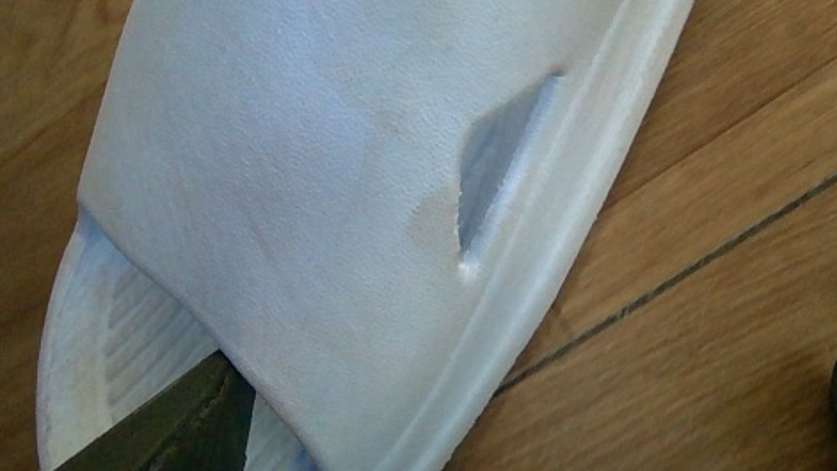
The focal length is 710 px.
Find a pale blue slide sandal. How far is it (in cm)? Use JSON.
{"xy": [368, 130], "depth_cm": 9.3}
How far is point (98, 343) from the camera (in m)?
0.125
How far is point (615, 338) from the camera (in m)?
0.119
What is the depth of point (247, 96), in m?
0.094
